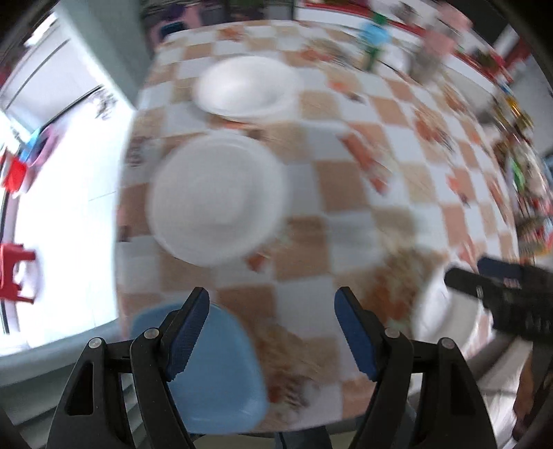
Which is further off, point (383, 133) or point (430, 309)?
point (383, 133)
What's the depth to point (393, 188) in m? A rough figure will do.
0.23 meters
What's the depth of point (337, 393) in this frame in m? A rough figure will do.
0.19 meters
